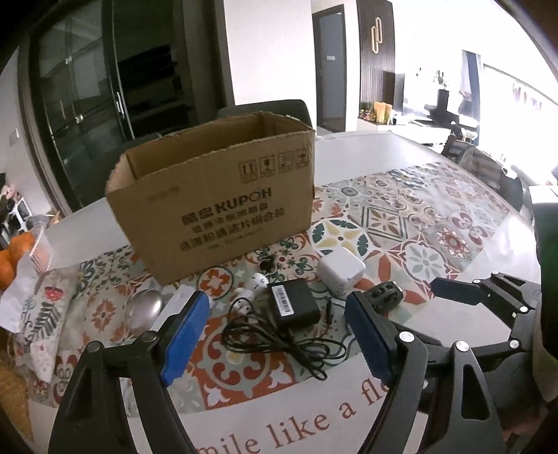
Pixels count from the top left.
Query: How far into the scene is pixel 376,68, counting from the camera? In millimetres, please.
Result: roughly 1880mm
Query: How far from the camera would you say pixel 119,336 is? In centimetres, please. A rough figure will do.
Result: roughly 20cm
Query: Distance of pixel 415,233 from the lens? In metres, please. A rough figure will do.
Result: roughly 0.29m
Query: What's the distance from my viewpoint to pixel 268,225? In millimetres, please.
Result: roughly 270mm
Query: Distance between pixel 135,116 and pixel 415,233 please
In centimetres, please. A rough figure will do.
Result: roughly 319cm
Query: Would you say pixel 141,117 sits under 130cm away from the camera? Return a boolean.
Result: false
